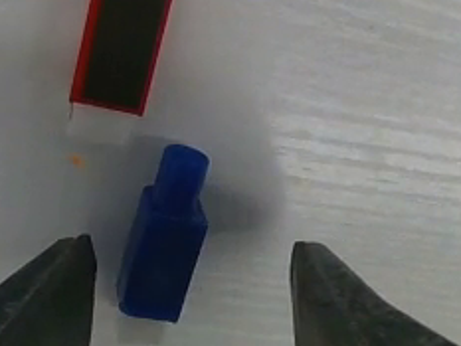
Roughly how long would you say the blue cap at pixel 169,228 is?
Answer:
3.5 cm
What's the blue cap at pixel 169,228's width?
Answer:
1.3 cm
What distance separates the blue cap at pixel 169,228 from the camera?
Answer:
14.4 cm
